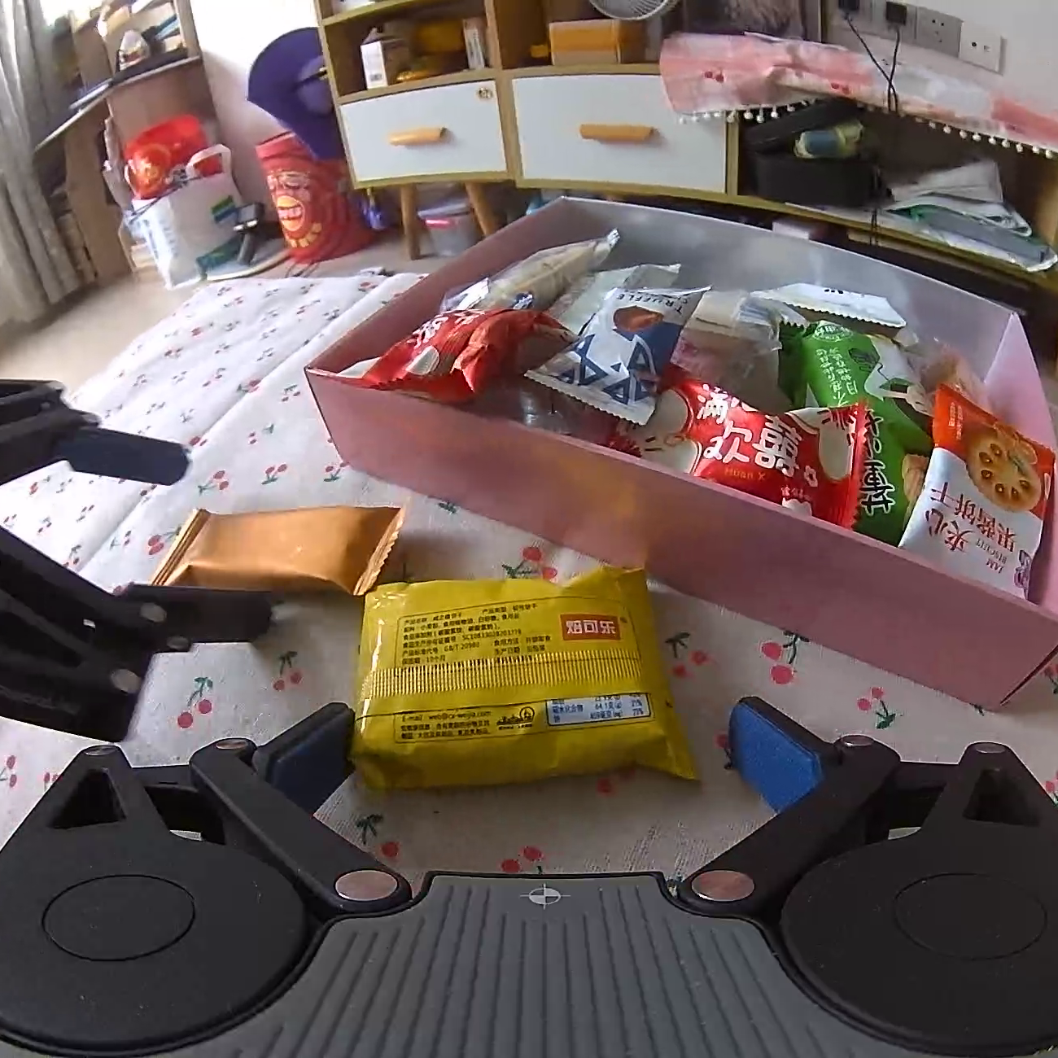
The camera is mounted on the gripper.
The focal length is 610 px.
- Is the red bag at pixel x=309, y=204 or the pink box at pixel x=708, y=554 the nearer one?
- Looks like the pink box.
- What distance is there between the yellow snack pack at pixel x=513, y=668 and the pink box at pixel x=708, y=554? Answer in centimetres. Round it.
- About 6cm.
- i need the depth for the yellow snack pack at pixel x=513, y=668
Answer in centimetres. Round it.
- Looks like 14cm.
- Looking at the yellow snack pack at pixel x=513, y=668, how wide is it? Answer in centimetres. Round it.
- About 5cm, judging by the image.
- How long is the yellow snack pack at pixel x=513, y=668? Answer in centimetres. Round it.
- 8cm, roughly.
